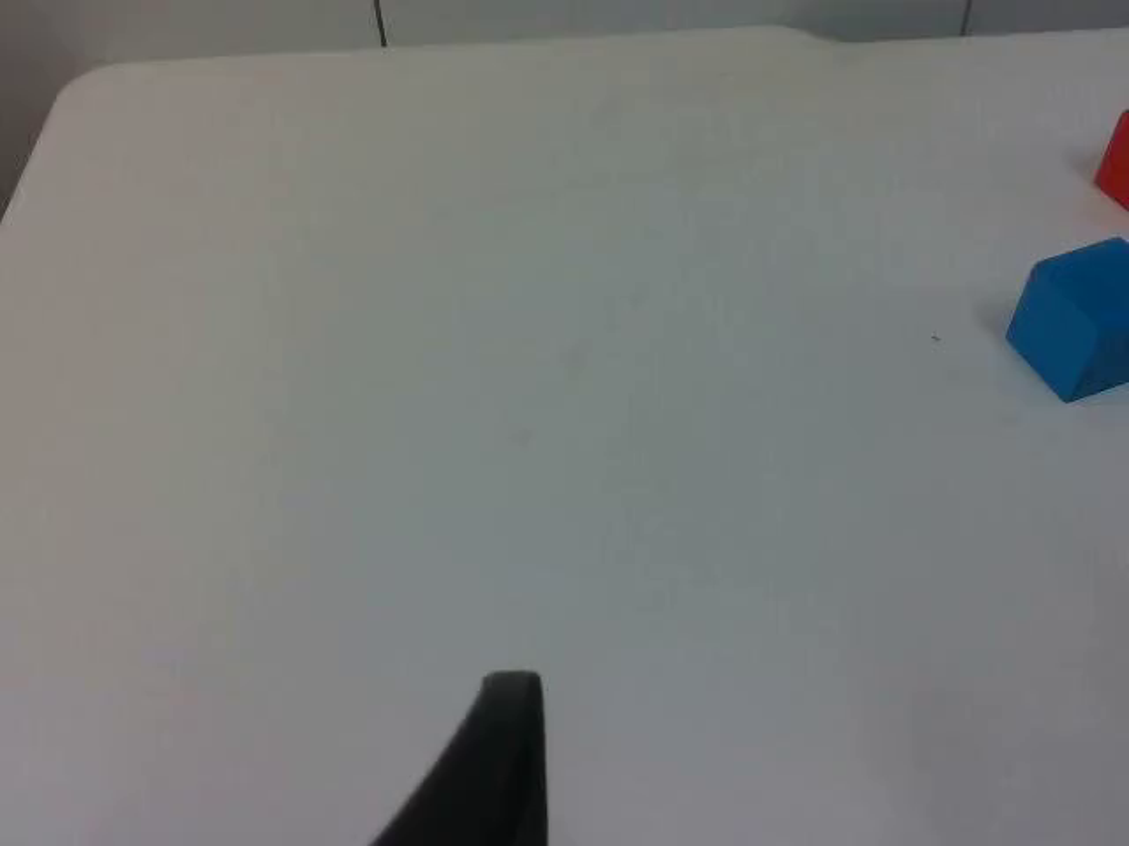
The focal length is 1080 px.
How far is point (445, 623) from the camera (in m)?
0.45
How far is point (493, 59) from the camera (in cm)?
73.7
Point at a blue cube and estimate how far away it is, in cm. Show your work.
Position in the image: (1080, 318)
Edges: (1068, 252), (1068, 400)
Span in pixels = 400 - 252 = 148 px
Physical span ≈ 6.9 cm
Distance = focal length × physical span / span in pixels = 1080 × 6.9 / 148 = 50.4 cm
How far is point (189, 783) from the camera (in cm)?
40.7
